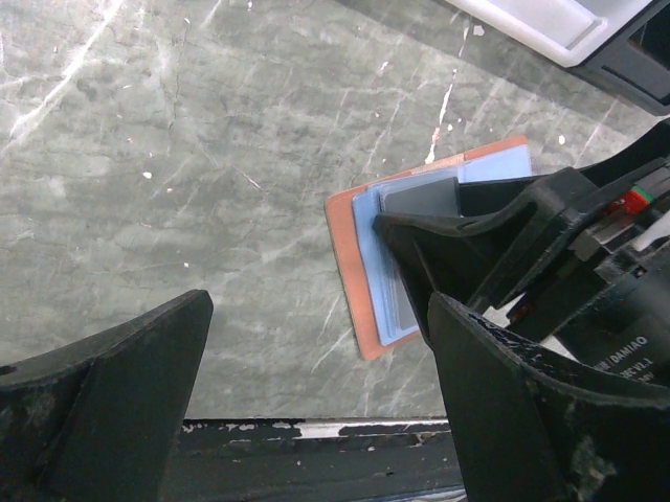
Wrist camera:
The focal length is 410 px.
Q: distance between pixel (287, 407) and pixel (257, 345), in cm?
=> 4.7 cm
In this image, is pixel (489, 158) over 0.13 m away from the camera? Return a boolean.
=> true
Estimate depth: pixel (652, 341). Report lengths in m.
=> 0.133 m
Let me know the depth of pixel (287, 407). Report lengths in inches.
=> 9.5 in
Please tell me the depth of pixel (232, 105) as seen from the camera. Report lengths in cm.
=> 19.0 cm
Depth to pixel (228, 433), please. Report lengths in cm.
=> 22.5 cm
